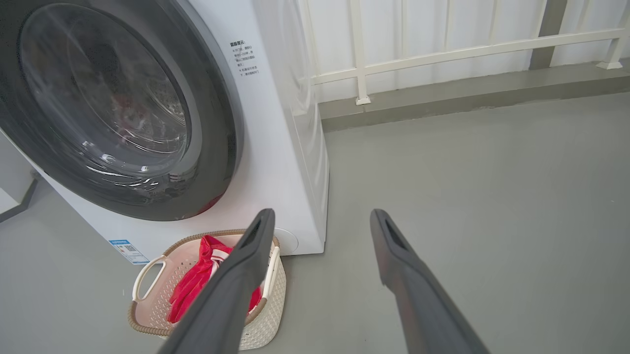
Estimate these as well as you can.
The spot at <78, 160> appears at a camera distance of 497 millimeters.
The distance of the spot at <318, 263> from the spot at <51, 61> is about 681 millimeters.
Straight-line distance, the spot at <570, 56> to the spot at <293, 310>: 1739 millimeters.
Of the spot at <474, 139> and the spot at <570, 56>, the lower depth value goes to the spot at <474, 139>.
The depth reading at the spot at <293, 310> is 560 millimeters.
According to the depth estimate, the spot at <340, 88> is 1370 millimeters from the camera.
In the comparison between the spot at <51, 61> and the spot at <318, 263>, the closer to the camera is the spot at <51, 61>.
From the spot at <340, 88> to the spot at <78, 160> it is 1213 millimeters.
